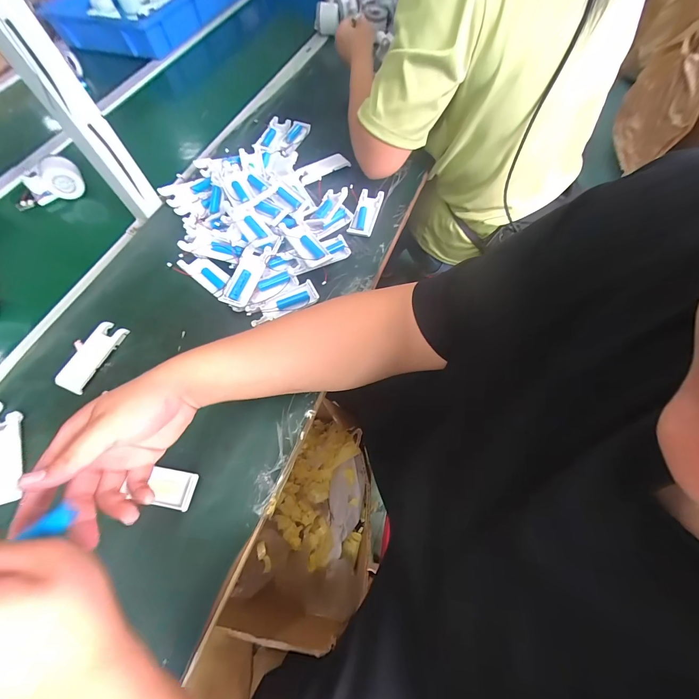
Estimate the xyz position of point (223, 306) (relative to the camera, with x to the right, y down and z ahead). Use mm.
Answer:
(-185, -64, 451)

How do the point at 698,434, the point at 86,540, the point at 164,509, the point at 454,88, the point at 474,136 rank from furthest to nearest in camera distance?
1. the point at 474,136
2. the point at 454,88
3. the point at 164,509
4. the point at 86,540
5. the point at 698,434

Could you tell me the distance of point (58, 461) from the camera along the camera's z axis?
0.781 ft

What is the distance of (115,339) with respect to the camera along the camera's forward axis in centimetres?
44.2

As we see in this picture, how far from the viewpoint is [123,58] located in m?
0.852

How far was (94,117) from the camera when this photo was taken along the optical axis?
1.329ft

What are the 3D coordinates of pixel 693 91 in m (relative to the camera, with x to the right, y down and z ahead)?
(1.202, -0.901, 1.075)

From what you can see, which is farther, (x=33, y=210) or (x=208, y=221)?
(x=33, y=210)

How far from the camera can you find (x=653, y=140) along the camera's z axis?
1186mm

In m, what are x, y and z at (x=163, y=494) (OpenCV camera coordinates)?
(-0.217, 0.170, 0.359)

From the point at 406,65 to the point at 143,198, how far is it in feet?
1.450

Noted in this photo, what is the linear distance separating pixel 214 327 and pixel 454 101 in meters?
0.471

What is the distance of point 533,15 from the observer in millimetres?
383

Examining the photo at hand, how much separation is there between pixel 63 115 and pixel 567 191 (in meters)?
0.808

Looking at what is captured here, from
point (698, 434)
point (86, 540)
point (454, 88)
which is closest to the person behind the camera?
point (698, 434)

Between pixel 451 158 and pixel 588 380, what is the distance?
47.0cm

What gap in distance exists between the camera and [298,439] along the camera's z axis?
385 mm

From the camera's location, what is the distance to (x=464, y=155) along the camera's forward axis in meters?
0.511

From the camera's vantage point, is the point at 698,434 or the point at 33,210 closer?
the point at 698,434

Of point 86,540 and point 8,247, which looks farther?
point 8,247

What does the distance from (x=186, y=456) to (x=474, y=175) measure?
2.037 ft

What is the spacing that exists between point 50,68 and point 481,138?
0.560m

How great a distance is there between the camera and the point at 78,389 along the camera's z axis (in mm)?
417
